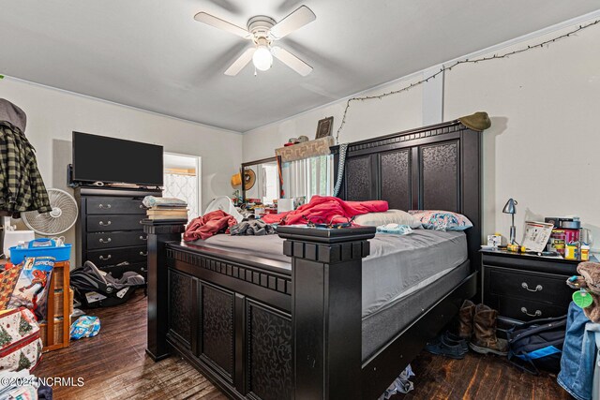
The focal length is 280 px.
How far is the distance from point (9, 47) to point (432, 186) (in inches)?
170

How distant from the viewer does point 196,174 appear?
5.01 meters

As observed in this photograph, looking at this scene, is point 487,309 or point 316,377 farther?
point 487,309

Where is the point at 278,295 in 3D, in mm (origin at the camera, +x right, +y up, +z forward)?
(-89, -403, 1183)

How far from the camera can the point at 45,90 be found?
345cm

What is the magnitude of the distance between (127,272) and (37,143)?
1.88m

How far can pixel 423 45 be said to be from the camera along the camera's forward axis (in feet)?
8.64

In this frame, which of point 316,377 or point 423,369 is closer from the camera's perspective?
point 316,377

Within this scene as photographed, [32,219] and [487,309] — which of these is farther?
[32,219]

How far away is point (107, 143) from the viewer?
3.61 meters

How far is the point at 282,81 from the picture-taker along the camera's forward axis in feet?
11.0

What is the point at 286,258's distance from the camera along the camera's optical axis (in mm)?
1315

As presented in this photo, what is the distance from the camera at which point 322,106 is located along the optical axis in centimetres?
422

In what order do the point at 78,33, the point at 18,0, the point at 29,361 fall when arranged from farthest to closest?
the point at 78,33, the point at 18,0, the point at 29,361

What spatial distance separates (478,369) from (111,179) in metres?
4.25

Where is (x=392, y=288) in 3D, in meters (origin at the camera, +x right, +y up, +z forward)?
(0.43, -0.41, 1.30)

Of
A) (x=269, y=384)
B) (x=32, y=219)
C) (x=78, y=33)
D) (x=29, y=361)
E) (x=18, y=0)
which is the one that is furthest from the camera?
(x=32, y=219)

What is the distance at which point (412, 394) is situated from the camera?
5.27 feet

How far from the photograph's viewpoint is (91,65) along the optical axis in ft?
9.66

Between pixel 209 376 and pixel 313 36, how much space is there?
8.78 ft

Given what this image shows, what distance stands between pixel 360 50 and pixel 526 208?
2081 mm

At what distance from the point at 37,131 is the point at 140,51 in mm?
1883

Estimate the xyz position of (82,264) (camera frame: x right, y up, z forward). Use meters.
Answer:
(-2.50, -0.74, 3.23)
